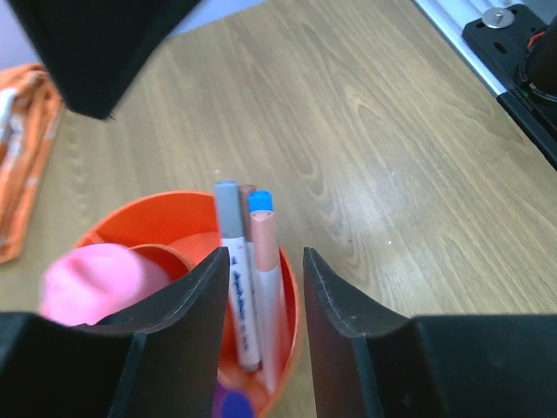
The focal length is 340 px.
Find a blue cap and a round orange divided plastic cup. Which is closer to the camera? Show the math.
Blue cap: pixel (259, 200), depth ≈ 17.3 cm
Round orange divided plastic cup: pixel (171, 221), depth ≈ 24.3 cm
Comparison: 17.3 < 24.3
Answer: blue cap
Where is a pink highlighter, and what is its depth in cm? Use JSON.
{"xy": [96, 280], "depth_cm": 12.8}
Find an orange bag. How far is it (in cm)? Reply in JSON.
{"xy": [30, 97], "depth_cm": 36.4}
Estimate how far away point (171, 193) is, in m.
0.213
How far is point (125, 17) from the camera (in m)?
0.082
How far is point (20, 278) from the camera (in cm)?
31.1
